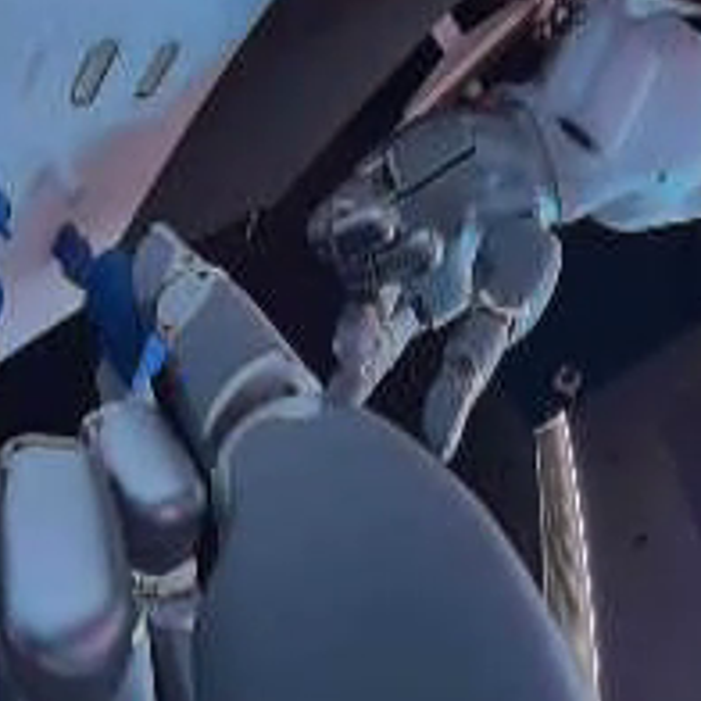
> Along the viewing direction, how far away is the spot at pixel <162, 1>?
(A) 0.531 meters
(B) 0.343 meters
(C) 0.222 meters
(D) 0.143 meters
D
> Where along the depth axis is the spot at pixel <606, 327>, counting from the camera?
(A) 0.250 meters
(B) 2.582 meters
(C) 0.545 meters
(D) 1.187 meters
B
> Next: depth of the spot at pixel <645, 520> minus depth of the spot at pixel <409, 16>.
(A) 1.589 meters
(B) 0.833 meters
A
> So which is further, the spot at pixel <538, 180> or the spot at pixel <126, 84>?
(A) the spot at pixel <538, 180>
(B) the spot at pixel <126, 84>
A
